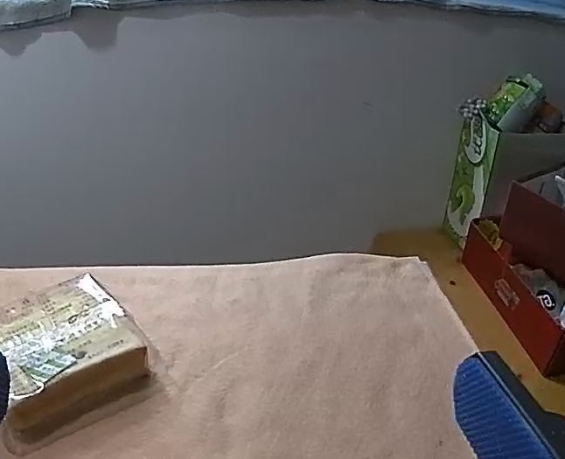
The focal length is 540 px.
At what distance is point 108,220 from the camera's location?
87.7cm

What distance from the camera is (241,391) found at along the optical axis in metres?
0.346

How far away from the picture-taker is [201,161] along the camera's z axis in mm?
858

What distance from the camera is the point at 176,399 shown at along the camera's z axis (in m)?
0.335

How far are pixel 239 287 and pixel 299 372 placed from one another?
10.4cm

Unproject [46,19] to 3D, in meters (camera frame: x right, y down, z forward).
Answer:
(-0.343, -0.309, 0.695)

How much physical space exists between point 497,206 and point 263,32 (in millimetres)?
487

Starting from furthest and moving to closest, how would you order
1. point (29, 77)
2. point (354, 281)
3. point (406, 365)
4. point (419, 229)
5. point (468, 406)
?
point (419, 229)
point (29, 77)
point (354, 281)
point (406, 365)
point (468, 406)

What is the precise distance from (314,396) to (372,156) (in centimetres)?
63.2

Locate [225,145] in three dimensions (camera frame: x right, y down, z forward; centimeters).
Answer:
(-9.1, -13.5, 85.3)

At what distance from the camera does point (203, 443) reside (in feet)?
1.006

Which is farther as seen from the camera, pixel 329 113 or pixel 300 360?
pixel 329 113

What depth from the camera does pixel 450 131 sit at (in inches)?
36.29

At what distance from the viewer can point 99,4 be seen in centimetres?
70.0

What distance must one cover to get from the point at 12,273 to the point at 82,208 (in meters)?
0.444

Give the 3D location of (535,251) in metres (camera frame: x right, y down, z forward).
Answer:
(0.393, 0.038, 0.770)

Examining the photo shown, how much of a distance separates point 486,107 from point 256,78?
395 mm

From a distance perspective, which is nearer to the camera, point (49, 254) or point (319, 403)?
point (319, 403)

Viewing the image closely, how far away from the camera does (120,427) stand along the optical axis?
310 millimetres

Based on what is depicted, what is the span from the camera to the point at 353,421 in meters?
0.327

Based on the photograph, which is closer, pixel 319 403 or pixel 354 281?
pixel 319 403

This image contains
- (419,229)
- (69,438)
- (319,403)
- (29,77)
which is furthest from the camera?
(419,229)

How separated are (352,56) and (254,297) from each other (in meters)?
0.523
